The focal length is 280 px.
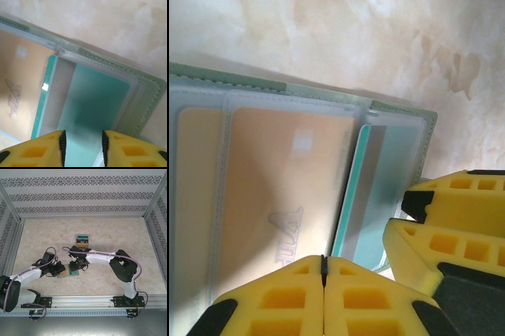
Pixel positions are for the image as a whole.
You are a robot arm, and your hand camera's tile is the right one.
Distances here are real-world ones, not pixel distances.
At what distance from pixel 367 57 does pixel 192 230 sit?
93 millimetres

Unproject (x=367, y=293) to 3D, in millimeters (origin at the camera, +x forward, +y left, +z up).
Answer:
(71, -8, -32)

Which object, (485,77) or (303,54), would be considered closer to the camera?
(303,54)

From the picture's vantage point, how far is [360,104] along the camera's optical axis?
0.395 feet

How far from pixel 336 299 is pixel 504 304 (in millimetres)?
59

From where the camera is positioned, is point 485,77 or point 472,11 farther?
point 485,77

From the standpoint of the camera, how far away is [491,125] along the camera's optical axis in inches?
9.53

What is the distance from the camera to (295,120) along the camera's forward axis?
0.319 feet

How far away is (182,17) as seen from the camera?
67 mm

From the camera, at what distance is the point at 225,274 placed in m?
0.095

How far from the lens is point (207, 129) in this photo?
7.6 cm

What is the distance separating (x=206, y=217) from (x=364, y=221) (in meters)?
0.085

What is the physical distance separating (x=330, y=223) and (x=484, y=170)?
90 millimetres

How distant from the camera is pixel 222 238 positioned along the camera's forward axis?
9.0cm

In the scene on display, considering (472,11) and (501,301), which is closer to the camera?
(501,301)

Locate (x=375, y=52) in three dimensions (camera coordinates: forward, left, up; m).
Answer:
(0.118, -0.016, 0.049)

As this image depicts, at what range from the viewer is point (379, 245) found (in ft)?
0.546
